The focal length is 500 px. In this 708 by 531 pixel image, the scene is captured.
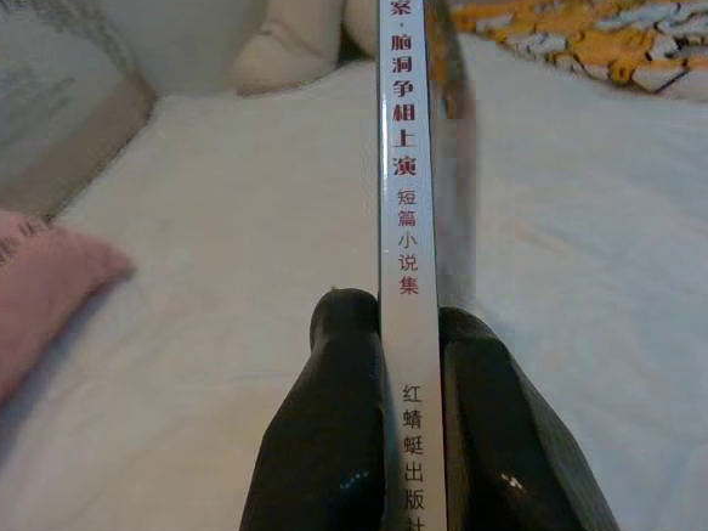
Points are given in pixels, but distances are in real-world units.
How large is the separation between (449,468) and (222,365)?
0.315m

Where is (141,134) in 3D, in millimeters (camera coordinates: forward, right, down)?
(962, -409, -252)

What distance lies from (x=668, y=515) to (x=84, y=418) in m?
0.346

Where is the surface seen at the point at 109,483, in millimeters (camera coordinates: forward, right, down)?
(289, -143, 128)

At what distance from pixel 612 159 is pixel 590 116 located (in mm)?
124

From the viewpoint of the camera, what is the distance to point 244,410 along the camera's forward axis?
318mm

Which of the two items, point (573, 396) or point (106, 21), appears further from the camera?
point (106, 21)

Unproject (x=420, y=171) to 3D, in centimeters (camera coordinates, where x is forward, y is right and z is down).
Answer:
(9.2, 1.2, -1.7)

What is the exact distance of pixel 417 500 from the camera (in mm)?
69

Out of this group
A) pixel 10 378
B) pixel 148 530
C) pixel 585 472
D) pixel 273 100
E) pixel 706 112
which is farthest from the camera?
pixel 273 100

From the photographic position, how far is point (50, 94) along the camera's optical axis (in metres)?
0.800

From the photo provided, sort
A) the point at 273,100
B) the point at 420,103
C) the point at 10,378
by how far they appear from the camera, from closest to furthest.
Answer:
the point at 420,103
the point at 10,378
the point at 273,100

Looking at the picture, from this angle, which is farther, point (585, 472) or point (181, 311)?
point (181, 311)

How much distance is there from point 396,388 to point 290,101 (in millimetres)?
923

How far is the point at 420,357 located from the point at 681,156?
0.509 meters

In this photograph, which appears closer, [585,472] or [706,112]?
[585,472]

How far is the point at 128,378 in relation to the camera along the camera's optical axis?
36.3 centimetres

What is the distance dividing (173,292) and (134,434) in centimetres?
16.5

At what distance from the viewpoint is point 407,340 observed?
0.080m

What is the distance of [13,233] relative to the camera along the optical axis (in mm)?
397

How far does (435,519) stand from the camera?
2.69 inches

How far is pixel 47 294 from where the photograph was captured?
1.291 ft

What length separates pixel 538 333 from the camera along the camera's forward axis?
0.322m
